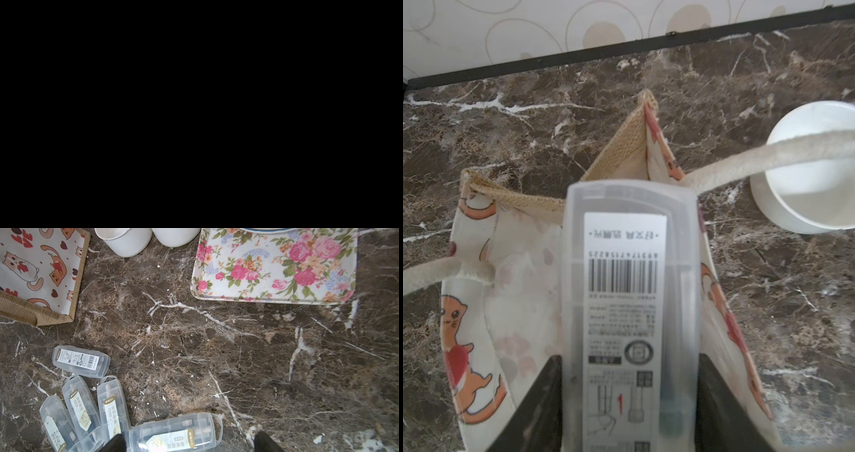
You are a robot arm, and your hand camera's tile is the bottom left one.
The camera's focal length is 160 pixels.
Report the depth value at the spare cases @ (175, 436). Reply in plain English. About 0.215 m from the camera.
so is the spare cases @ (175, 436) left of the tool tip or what yep
